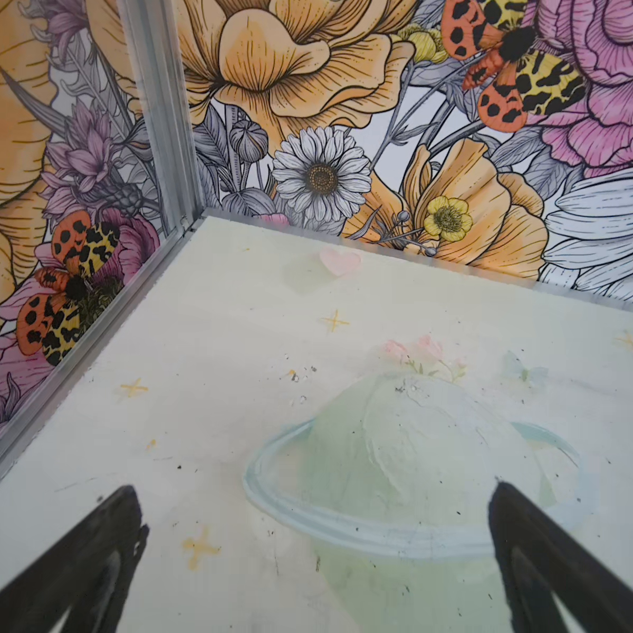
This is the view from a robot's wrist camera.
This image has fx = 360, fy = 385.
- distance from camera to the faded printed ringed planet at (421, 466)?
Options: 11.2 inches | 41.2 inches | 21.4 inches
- 11.2 inches
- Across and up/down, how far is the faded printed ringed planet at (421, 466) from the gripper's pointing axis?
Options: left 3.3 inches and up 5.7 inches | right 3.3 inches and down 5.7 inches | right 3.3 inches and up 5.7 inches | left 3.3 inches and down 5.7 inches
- right 3.3 inches and down 5.7 inches
